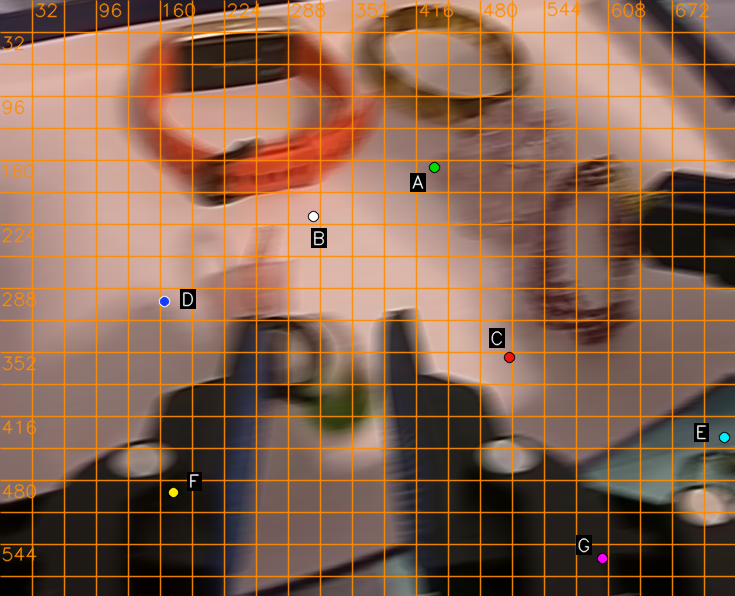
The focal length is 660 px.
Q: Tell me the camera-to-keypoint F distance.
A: 80 mm
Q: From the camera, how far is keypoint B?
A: 190 mm
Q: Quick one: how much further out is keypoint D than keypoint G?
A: 99 mm
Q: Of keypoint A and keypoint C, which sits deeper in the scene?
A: Keypoint A
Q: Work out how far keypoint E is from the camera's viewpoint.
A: 172 mm
